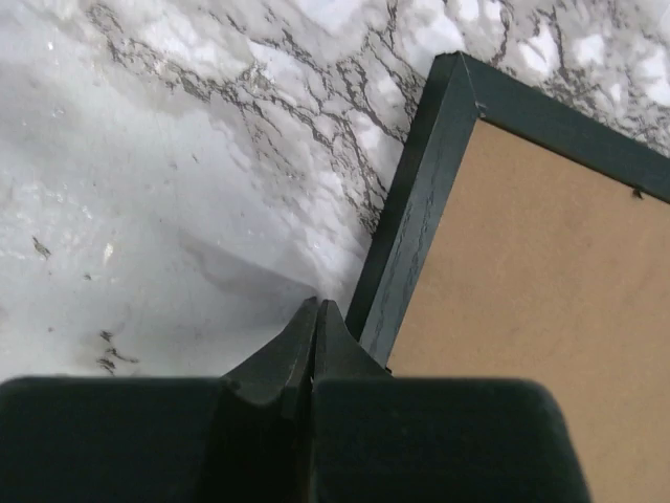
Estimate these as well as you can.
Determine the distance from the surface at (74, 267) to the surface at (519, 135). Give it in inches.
roughly 6.1 inches
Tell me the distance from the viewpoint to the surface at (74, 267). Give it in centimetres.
It's 12.4 centimetres away.
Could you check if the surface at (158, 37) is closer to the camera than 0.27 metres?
Yep
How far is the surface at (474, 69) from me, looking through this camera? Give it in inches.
I'd say 5.2 inches.
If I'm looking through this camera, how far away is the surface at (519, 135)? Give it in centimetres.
The depth is 14.7 centimetres.
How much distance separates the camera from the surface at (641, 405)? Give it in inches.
It's about 8.7 inches away.
